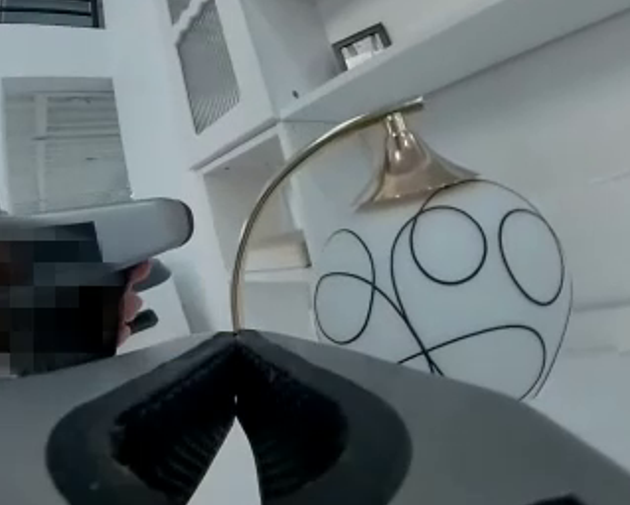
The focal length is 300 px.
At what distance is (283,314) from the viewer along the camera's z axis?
787 mm

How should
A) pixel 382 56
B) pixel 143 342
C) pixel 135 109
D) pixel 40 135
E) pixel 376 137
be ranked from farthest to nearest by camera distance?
pixel 40 135, pixel 135 109, pixel 143 342, pixel 376 137, pixel 382 56

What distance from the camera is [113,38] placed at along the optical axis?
1.471m

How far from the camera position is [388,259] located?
23.97 inches

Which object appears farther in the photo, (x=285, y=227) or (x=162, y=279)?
(x=162, y=279)

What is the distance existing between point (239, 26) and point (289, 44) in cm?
10.6

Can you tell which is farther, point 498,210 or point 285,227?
point 285,227

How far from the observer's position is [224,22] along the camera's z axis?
420 mm

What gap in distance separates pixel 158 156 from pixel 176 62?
2.943ft

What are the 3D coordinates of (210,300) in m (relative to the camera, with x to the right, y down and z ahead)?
(-0.438, 0.219, 1.241)

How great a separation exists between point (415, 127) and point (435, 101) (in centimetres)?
6.2

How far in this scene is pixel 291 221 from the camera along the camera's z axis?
81.9cm

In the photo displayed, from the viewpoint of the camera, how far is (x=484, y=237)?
1.786 feet

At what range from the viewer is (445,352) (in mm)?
607

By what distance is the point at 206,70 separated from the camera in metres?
0.510

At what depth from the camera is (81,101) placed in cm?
193.7

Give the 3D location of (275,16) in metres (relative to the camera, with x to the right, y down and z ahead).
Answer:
(-0.056, -0.444, 0.452)

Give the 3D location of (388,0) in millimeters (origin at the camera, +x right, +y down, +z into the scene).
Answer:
(175, -487, 474)

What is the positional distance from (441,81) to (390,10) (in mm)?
195

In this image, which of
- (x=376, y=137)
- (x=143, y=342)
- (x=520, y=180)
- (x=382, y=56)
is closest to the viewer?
(x=382, y=56)

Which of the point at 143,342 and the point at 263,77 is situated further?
the point at 143,342

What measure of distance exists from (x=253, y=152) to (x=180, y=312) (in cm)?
91.5

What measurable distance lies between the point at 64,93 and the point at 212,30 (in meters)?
2.265
